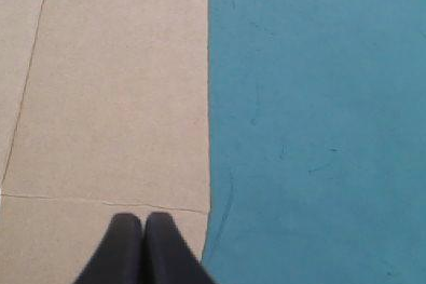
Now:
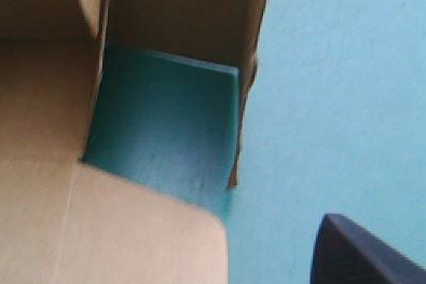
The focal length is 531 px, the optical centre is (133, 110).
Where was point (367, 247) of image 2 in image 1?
on the gripper
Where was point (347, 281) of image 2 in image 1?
on the gripper
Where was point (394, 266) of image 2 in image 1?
on the gripper
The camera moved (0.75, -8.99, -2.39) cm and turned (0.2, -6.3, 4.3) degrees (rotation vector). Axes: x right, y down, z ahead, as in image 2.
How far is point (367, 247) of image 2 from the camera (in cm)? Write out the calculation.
In image 1: it moves with the camera, so can't triangulate
Depth by eye ≈ 10.1 cm
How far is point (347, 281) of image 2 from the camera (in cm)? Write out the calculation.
In image 1: it moves with the camera, so can't triangulate
Depth by eye ≈ 10.4 cm
